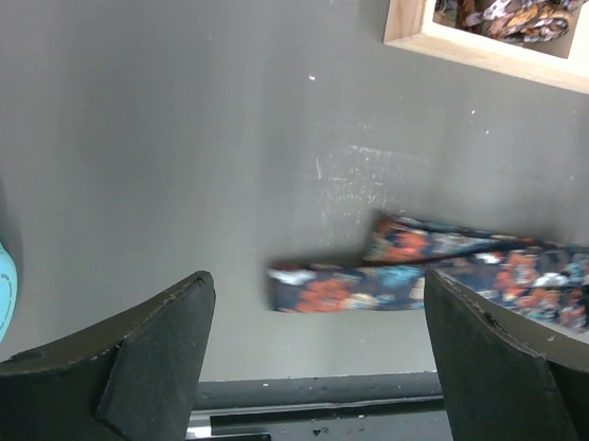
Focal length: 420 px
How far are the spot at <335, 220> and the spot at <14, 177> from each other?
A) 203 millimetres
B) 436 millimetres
A)
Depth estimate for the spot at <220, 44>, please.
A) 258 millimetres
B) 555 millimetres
A)
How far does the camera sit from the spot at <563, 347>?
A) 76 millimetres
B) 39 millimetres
A)
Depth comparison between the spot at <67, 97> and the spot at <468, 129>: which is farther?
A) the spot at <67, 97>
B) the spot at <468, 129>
B)
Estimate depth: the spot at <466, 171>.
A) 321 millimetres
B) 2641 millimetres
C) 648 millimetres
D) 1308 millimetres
A)
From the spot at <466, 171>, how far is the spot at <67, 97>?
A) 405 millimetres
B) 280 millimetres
B)
